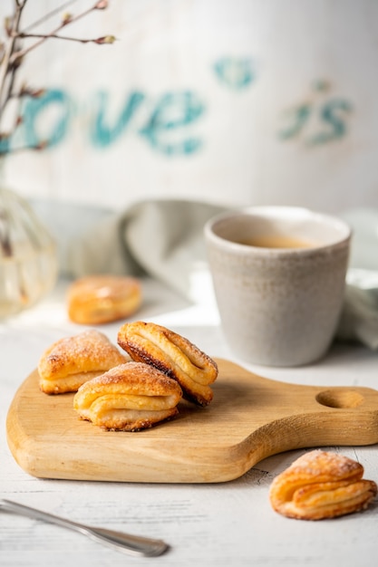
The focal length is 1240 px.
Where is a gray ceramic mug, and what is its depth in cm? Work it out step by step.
Pixel: (278, 281)
Endpoints: (269, 206), (287, 364)
Apparent size = sqrt((287 - 269)^2 + (364 - 206)^2) = 159 px
Physical size ≈ 9.2 cm
Distance from the camera = focal length * physical size / apparent size = 1240 * 9.2 / 159 = 71.7 cm
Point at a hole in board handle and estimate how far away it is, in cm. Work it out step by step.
Pixel: (340, 398)
Endpoints: (315, 398), (363, 399)
Apparent size = sqrt((363 - 315)^2 + (399 - 398)^2) = 48 px
Physical size ≈ 2.6 cm
Distance from the camera = focal length * physical size / apparent size = 1240 * 2.6 / 48 = 67.2 cm
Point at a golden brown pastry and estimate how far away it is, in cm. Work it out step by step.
Pixel: (128, 398)
Endpoints: (73, 403), (181, 392)
Apparent size = sqrt((181 - 73)^2 + (403 - 392)^2) = 109 px
Physical size ≈ 5.4 cm
Distance from the camera = focal length * physical size / apparent size = 1240 * 5.4 / 109 = 61.4 cm
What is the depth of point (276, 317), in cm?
71.5
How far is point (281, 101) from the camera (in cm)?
95.8
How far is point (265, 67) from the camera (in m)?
0.946
